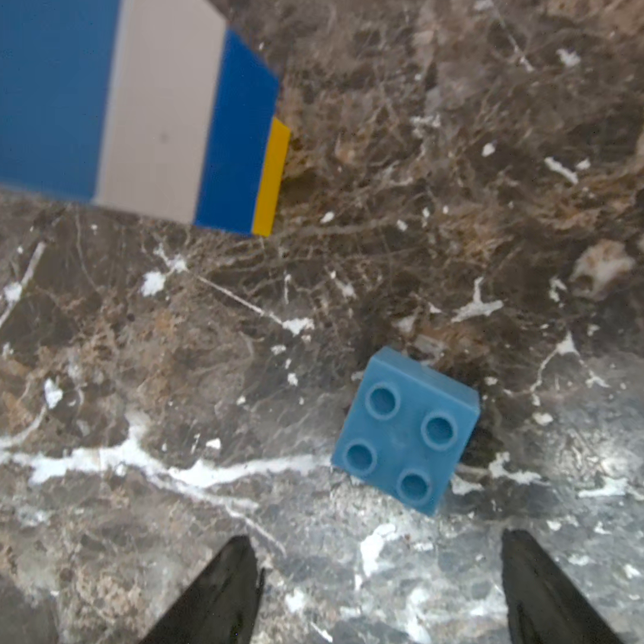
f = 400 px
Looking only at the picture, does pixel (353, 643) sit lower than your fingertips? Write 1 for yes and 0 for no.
1

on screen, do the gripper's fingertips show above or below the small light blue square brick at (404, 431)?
below

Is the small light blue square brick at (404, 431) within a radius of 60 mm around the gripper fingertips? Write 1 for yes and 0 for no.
1

